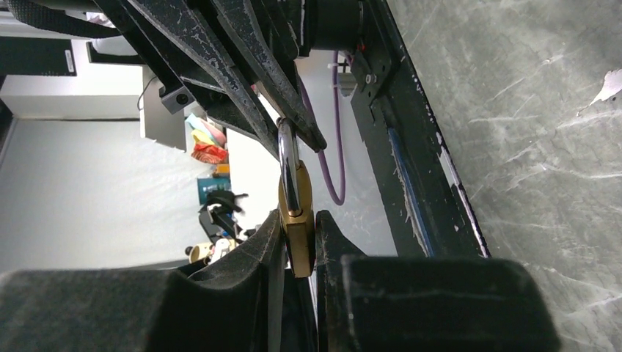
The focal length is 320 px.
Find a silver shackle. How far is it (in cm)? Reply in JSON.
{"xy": [288, 142], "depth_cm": 10.7}
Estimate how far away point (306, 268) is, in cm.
12.5
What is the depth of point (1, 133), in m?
2.817
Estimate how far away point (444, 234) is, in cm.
26.5
